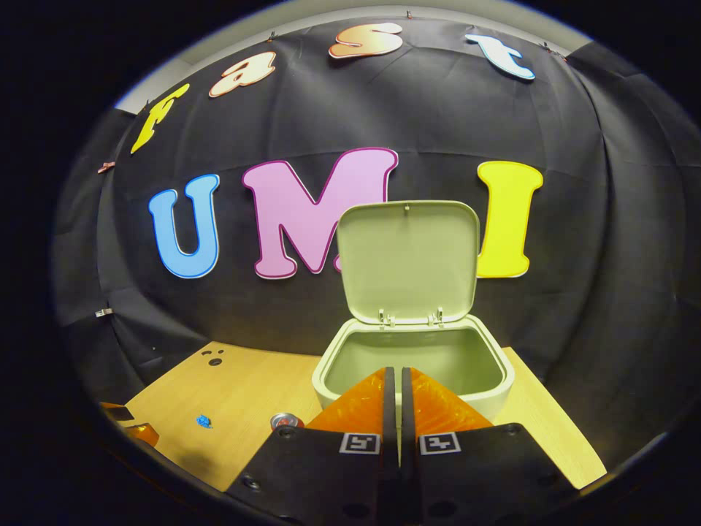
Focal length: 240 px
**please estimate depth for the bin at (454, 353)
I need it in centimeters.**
31.4cm

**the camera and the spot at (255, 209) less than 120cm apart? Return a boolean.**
true

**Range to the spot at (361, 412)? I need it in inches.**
3.5in

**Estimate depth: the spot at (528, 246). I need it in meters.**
0.424m

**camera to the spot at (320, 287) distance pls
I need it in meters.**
0.548m

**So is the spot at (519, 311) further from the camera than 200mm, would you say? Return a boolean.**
true

